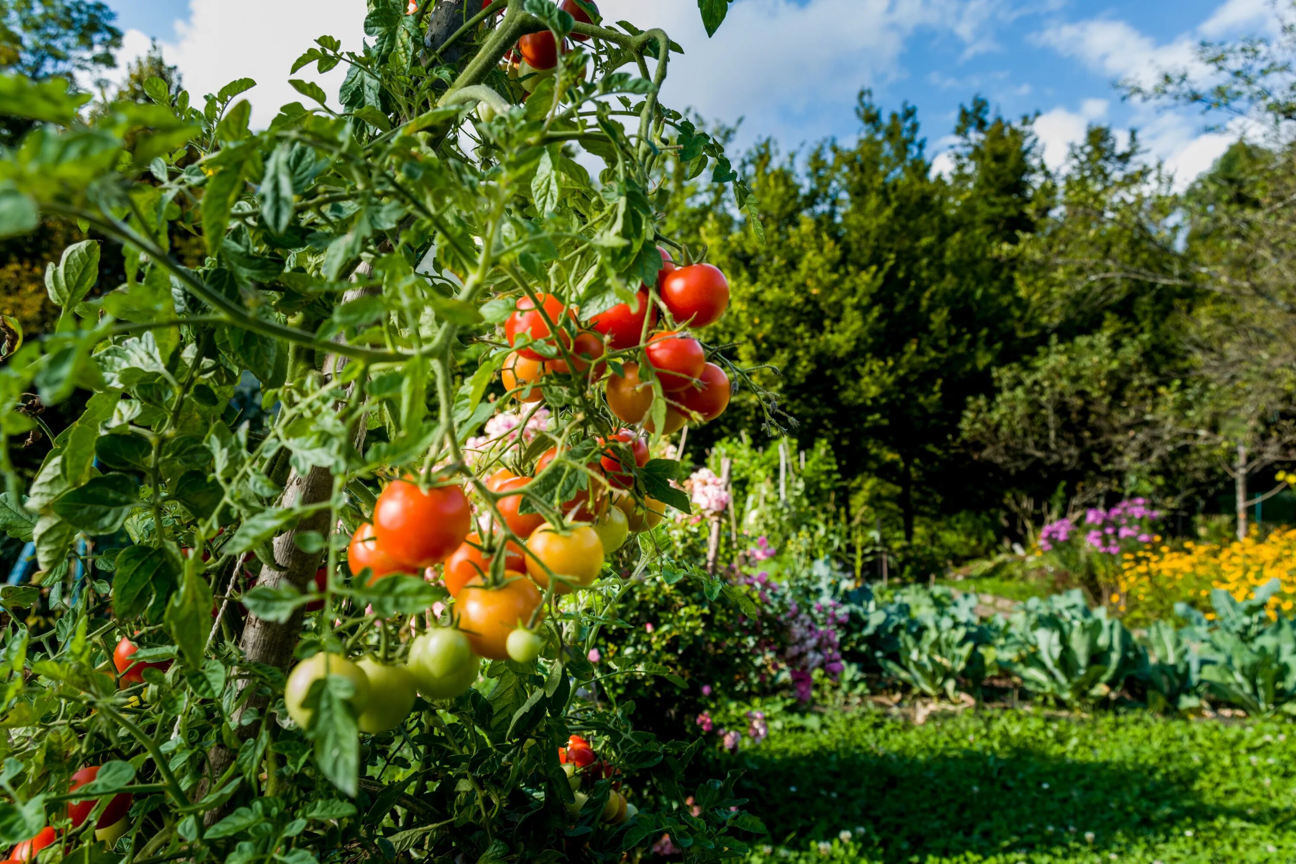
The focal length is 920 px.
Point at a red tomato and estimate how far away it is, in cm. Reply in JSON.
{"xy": [420, 523], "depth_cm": 60.0}
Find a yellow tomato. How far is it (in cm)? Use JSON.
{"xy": [564, 557], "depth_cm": 64.8}
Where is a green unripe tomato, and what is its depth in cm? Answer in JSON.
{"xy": [319, 674], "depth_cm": 56.4}
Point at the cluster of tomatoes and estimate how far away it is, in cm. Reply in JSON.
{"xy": [624, 337], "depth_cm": 78.7}
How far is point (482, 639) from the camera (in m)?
0.63
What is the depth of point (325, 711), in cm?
52.9
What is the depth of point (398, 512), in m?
0.60
